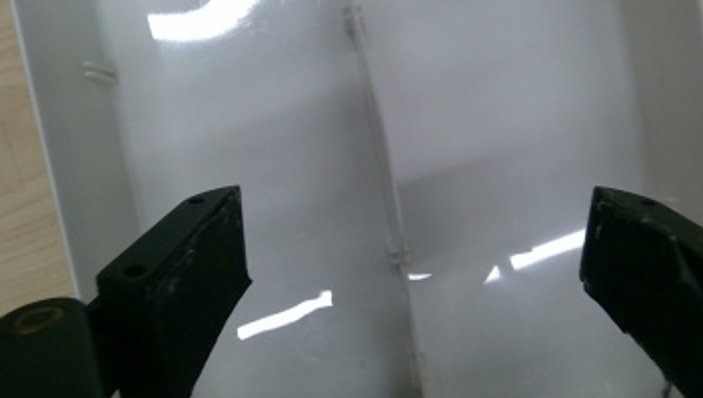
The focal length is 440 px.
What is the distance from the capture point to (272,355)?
147 millimetres

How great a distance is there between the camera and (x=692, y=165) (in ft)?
0.42

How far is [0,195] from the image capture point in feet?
0.50

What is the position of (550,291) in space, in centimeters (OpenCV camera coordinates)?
(6.4, 3.0, 13.7)

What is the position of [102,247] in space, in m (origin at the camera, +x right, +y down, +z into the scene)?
(-0.082, 0.016, 0.148)

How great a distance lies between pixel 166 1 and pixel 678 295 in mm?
155

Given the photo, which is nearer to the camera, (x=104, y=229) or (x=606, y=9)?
(x=606, y=9)

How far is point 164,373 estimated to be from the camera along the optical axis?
7.0 cm

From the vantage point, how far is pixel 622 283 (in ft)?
0.26

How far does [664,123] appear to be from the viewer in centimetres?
12.9

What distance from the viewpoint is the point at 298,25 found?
13.7 centimetres

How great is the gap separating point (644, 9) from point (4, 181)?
8.45 inches

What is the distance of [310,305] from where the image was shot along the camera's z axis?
0.14 meters

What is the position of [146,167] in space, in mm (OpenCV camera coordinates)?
(-67, -11, 146)

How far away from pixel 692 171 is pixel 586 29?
0.184ft

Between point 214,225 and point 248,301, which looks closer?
point 214,225

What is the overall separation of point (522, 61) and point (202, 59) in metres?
0.10

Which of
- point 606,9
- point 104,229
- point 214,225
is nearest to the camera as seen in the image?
point 214,225

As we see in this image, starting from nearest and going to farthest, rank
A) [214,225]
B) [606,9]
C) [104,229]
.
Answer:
[214,225], [606,9], [104,229]

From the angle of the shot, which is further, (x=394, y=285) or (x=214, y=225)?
(x=394, y=285)

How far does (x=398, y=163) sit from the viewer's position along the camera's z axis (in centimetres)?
13.8

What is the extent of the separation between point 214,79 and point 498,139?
0.09m

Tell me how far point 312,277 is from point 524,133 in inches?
3.24
